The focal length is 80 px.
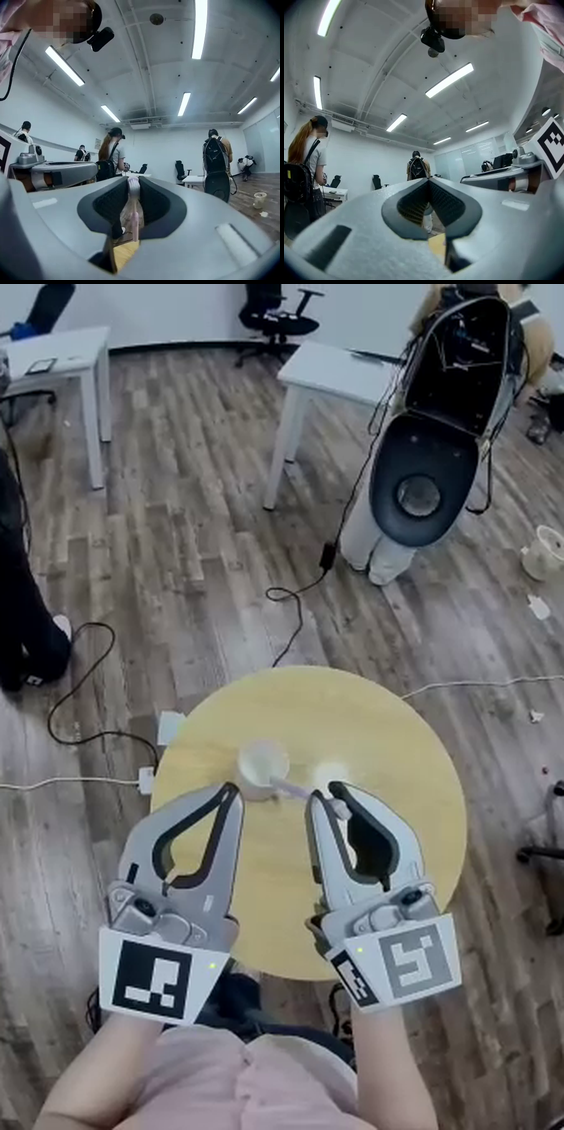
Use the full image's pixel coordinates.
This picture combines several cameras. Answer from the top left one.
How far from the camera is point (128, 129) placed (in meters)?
4.603

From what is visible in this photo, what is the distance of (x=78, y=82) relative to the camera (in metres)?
1.428

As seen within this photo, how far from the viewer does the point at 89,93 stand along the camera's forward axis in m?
2.434

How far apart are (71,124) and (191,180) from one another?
4098mm

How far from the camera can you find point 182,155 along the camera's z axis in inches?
141.28

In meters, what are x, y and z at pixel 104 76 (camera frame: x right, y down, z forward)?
(-1.024, -1.873, 1.936)

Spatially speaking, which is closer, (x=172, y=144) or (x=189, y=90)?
(x=189, y=90)

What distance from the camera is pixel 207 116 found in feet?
11.684

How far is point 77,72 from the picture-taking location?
157.7 cm

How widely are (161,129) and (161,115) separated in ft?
2.480

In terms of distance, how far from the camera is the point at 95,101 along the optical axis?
2846mm

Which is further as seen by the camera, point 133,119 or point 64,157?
point 133,119

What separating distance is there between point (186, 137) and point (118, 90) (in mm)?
3544

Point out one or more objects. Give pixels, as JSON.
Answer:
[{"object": "toothbrush", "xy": [133, 208]}]

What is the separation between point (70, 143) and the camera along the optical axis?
2544 millimetres

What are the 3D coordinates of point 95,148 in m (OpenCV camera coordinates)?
(-2.250, 0.440, 3.900)

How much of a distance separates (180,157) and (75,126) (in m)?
4.725

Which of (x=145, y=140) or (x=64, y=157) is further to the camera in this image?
(x=145, y=140)
